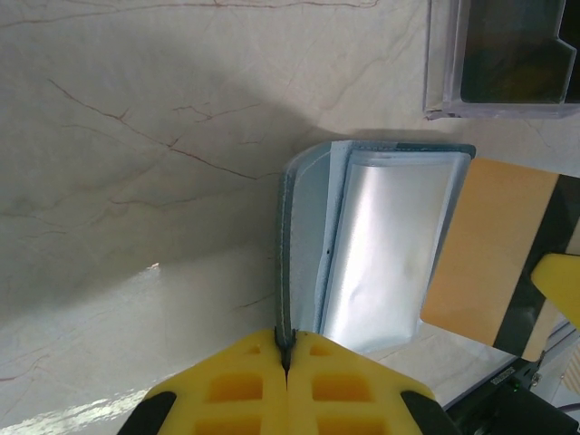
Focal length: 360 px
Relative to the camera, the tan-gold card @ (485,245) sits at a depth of 6.5 in.
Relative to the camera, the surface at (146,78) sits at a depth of 3.5 in.
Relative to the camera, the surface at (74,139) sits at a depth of 3.4 in.
